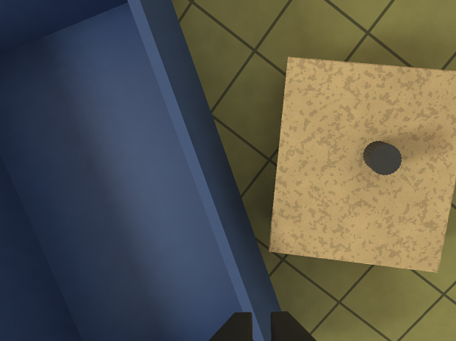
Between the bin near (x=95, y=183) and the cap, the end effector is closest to the cap.
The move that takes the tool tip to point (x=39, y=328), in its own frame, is one hundred sixty-nine millimetres to the left, ninety-eight millimetres down and one hundred forty-six millimetres forward.
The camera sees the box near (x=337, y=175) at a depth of two hundred twenty-two millimetres.
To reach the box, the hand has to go right.
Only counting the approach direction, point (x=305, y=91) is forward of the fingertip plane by one hundred twelve millimetres.
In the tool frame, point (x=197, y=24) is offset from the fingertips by forty-five millimetres to the left, one hundred twenty-six millimetres up and one hundred seventy-five millimetres forward.
